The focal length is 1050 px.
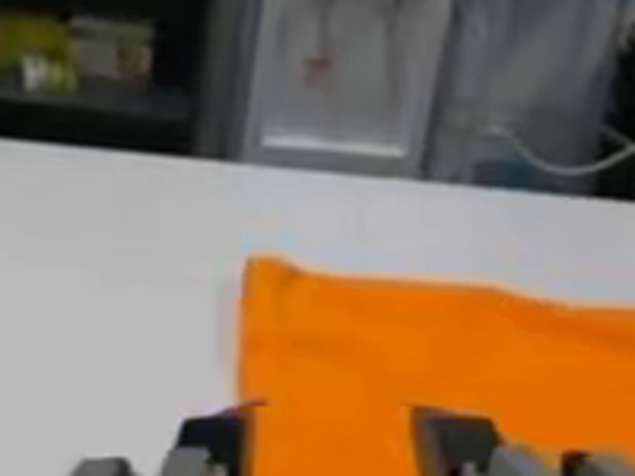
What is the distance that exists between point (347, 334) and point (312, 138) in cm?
124.2

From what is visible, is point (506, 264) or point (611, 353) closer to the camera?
point (611, 353)

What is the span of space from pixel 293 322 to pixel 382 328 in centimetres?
4.1

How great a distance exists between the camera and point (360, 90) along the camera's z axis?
1.67 m

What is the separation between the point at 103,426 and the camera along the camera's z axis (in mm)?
377

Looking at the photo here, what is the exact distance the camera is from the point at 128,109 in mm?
1710

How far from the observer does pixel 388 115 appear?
1.70 m

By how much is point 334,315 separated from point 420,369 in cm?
5.0

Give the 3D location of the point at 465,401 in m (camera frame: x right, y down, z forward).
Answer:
(0.060, 0.066, 0.429)

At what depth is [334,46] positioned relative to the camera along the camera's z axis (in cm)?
162.9

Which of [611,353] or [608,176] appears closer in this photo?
[611,353]

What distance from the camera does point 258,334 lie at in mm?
444

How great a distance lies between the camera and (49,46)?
1795mm

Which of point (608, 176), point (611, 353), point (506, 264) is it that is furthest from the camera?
point (608, 176)

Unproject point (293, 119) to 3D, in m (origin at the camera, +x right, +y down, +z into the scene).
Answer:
(-0.039, -0.192, 1.668)

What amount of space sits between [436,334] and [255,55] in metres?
1.19

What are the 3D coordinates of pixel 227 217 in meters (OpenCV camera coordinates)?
(-0.048, -0.011, 0.553)

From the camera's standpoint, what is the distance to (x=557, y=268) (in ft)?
1.85

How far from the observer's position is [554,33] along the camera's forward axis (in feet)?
6.76

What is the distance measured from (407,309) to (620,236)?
0.19m

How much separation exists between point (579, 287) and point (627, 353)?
0.07 metres

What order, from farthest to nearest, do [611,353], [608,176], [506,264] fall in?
[608,176] → [506,264] → [611,353]

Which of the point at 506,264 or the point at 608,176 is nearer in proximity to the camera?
the point at 506,264
